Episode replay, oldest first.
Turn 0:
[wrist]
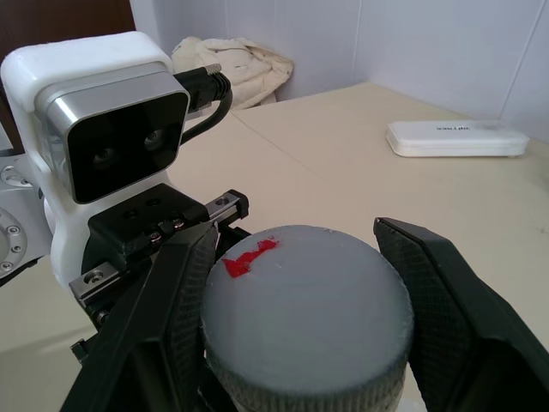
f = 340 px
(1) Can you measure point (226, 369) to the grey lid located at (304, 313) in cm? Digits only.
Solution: 2.0
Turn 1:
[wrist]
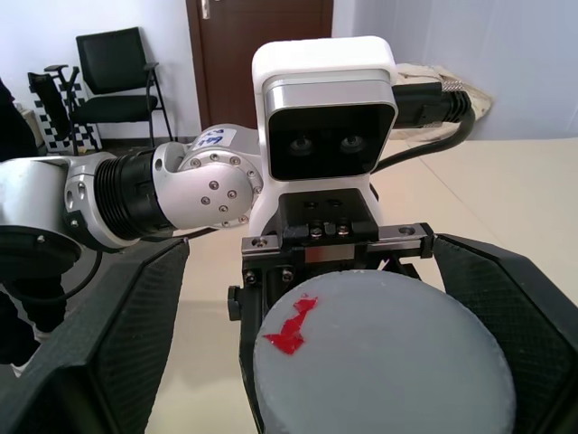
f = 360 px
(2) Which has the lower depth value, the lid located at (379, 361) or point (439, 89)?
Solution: lid located at (379, 361)
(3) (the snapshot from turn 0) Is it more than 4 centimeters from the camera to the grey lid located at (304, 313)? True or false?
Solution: true
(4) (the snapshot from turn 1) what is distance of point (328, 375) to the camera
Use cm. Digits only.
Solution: 6.5
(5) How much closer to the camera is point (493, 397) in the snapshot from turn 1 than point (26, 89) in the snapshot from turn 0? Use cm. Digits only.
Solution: 2.7
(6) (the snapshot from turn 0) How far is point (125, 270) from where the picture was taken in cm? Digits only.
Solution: 12.1
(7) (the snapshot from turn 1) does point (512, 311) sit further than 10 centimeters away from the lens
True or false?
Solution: false
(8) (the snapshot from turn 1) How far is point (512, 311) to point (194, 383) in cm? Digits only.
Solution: 24.9
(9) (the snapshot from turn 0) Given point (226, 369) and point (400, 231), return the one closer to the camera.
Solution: point (226, 369)
